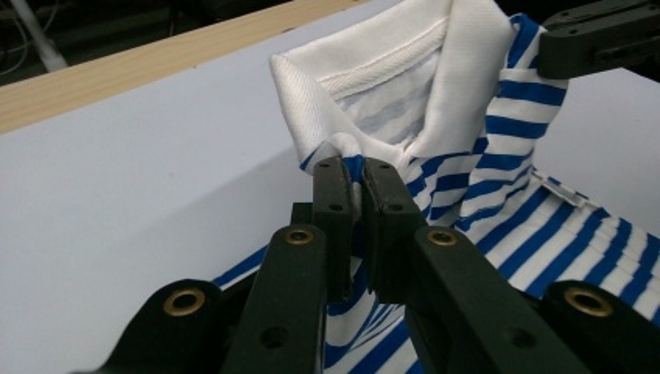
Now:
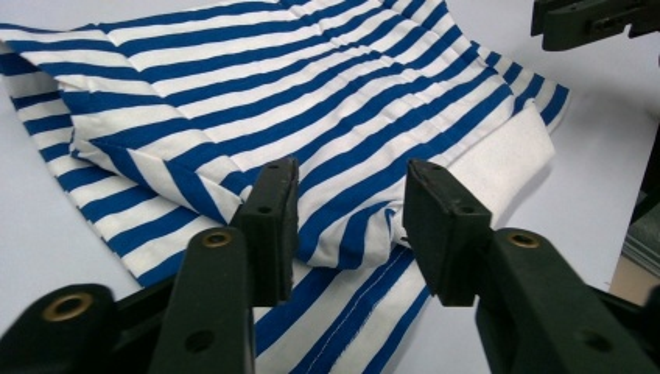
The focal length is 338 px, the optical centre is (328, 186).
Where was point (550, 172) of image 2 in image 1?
out of view
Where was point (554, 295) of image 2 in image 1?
on the gripper
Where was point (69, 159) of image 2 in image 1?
out of view
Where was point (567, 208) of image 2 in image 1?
out of view
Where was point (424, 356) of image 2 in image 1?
out of view
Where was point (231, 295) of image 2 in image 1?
on the gripper
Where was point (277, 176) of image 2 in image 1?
on the gripper
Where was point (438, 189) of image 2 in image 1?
on the gripper
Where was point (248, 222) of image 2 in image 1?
on the gripper
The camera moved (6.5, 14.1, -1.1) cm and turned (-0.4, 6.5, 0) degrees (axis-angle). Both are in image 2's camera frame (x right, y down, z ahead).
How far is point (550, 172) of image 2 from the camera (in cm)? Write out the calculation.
Same point in image 1: out of view, so can't triangulate
Depth by eye: about 19.6 cm
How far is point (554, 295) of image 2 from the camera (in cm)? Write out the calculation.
Same point in image 1: it moves with the camera, so can't triangulate
Depth by eye: about 5.5 cm
